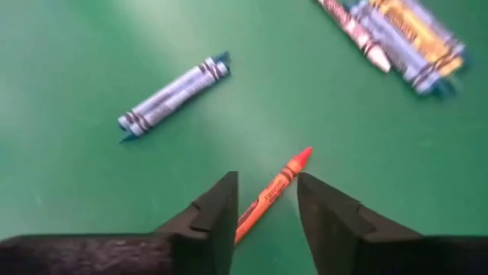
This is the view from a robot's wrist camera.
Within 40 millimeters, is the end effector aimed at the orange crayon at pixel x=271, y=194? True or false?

True

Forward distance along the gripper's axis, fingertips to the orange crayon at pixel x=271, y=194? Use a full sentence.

Counting only the direction the gripper points, the orange crayon at pixel x=271, y=194 is ahead of the jaw tips by 33 millimeters.

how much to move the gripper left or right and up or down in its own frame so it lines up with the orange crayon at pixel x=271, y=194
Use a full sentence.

To line the gripper up with the orange crayon at pixel x=271, y=194 in its own frame, it should move 5 millimeters right and 27 millimeters down.

